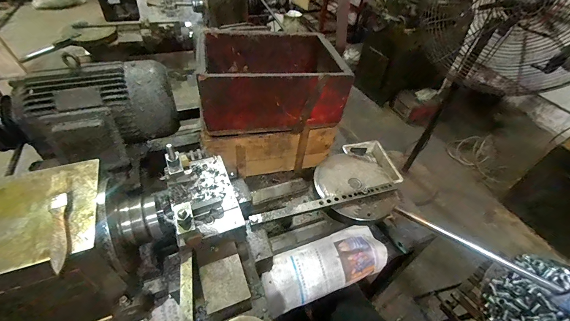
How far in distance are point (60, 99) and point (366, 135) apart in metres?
2.178

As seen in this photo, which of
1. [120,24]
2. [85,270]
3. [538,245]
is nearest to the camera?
[85,270]

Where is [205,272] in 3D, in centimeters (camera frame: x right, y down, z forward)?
(-13.1, 18.4, 44.3)

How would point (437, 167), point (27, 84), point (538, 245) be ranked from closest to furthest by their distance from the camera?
point (27, 84)
point (538, 245)
point (437, 167)

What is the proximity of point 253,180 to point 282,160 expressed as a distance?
0.330 ft

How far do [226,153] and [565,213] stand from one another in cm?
201.8

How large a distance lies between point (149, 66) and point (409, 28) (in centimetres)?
208.0

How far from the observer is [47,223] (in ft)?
1.089

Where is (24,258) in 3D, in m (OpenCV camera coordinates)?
(-0.292, 0.110, 0.303)

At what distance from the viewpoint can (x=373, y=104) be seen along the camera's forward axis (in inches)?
97.88

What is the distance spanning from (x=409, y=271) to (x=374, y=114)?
1413mm

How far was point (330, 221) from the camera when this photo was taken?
1.924 ft

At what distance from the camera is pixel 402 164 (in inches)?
78.75

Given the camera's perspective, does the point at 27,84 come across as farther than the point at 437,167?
No

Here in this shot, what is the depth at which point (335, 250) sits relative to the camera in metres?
0.619

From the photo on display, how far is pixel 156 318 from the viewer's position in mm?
511

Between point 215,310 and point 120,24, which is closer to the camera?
point 215,310

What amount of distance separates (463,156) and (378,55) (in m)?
1.149

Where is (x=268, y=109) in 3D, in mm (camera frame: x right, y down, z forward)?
(-40, -123, 646)

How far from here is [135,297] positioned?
43.5cm

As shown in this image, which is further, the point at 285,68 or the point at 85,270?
the point at 285,68

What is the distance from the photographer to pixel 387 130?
2.338 meters

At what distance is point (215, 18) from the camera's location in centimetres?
122.5
